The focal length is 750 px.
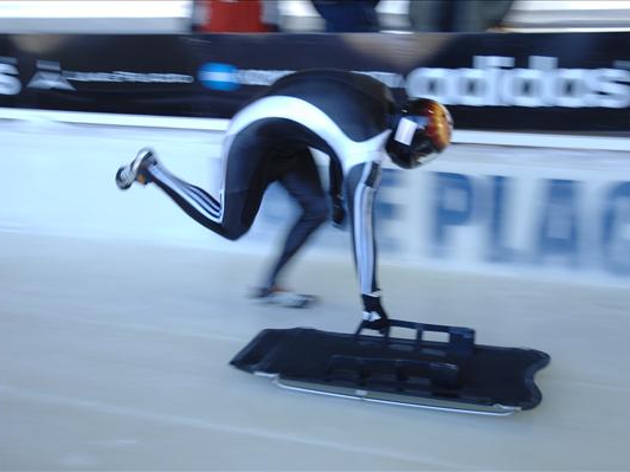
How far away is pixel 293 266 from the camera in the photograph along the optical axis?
367 centimetres

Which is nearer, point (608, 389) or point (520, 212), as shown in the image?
point (608, 389)

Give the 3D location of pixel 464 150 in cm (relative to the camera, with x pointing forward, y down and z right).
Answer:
(359, -41, 72)

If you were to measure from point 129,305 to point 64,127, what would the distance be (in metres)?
1.77

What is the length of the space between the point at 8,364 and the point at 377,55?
87.1 inches

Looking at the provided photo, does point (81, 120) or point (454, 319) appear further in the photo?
point (81, 120)

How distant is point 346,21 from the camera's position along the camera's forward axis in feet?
12.6

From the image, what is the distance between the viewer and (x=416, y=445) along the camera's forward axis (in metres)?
2.00

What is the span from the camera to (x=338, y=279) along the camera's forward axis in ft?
11.6

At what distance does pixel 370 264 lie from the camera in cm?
241

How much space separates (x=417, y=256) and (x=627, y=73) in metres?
1.26

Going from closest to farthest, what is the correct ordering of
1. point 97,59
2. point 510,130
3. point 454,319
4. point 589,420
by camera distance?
point 589,420 < point 454,319 < point 510,130 < point 97,59

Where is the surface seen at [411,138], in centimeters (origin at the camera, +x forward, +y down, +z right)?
(237, -31, 31)

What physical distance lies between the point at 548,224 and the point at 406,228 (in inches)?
26.8

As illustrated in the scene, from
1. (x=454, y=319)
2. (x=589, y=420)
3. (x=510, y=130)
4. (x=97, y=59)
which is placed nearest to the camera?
(x=589, y=420)

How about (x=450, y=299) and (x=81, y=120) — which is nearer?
(x=450, y=299)

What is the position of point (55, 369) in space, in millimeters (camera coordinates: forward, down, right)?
(2539, 455, -884)

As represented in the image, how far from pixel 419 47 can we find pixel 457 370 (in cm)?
191

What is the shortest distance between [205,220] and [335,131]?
67 cm

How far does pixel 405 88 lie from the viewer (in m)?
3.66

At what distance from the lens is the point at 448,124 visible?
240cm

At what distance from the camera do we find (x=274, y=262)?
3.18m

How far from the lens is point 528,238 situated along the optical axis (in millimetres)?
3468
